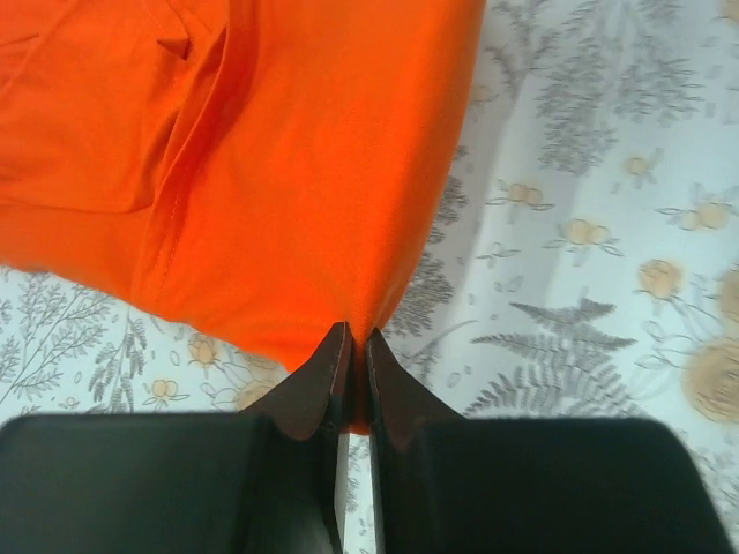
Is it point (x=371, y=514) or point (x=325, y=376) that's farther from the camera?
point (x=371, y=514)
Point (x=588, y=95) — depth? [inches]
9.1
Q: distance between point (x=688, y=141) and point (x=519, y=88)? [inches]
3.4
I need to know which of point (x=688, y=141) and point (x=91, y=402) is farther from the camera.
point (x=91, y=402)
